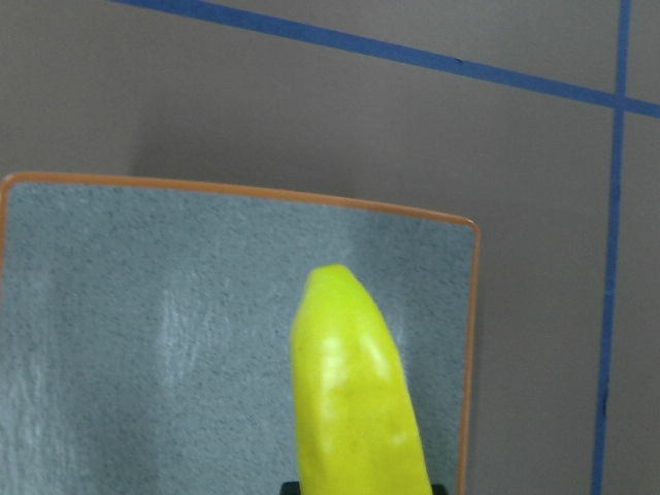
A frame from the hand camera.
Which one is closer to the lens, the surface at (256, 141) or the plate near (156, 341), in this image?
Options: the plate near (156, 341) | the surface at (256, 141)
the plate near (156, 341)
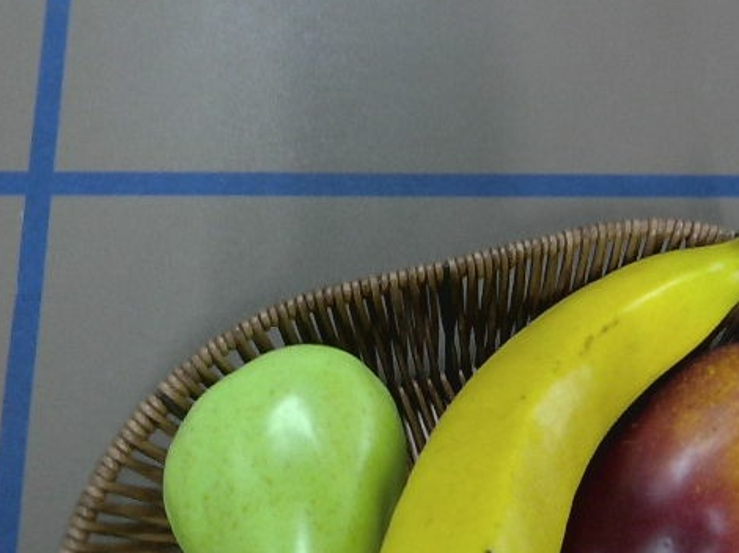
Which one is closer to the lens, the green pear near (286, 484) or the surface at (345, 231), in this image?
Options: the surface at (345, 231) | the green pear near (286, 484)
the green pear near (286, 484)
